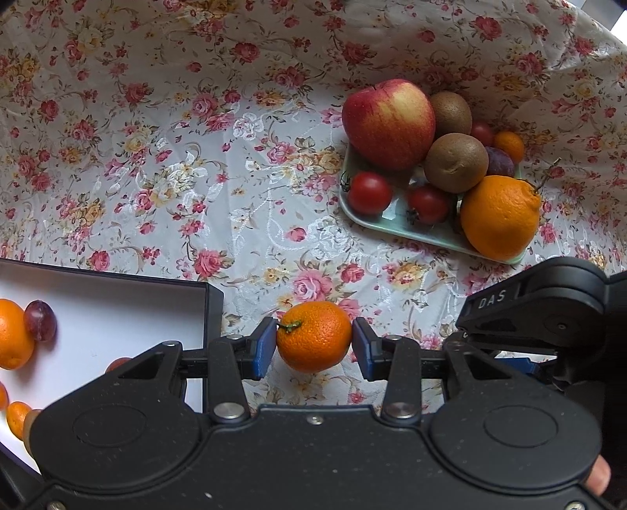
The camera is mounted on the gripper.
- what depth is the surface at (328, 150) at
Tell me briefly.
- Roughly 24.4 cm from the viewpoint.
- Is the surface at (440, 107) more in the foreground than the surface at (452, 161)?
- no
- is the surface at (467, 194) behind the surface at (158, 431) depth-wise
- yes
